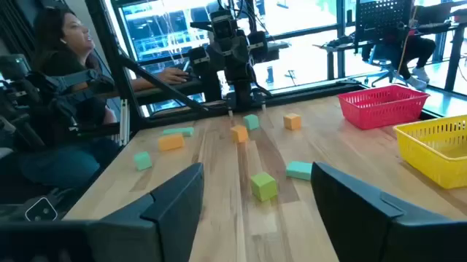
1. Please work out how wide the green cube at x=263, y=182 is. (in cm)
3.9
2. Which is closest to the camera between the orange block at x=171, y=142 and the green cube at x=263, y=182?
green cube
